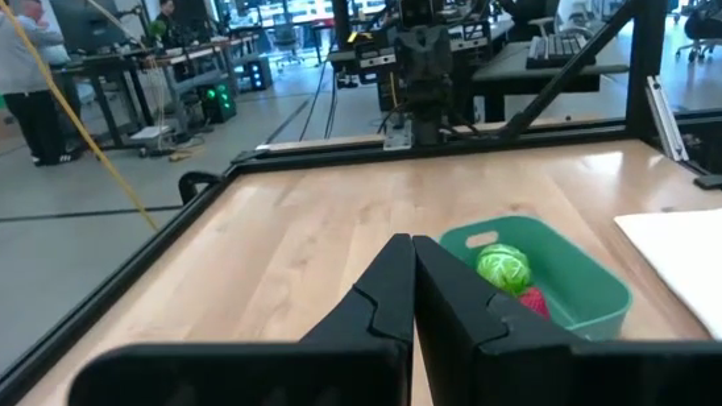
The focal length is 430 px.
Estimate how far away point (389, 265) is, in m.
0.087
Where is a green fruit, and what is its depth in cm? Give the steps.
Pixel: (502, 269)
Edge pixels: (483, 256), (526, 285)
Size in pixels = sqrt((526 - 483)**2 + (285 - 256)**2) = 52 px
Real size ~ 4.4 cm
Depth = focal length * real size / size in pixels = 430 * 4.4 / 52 = 36.4 cm
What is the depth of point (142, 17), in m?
3.985
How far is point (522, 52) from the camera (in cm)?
133.8
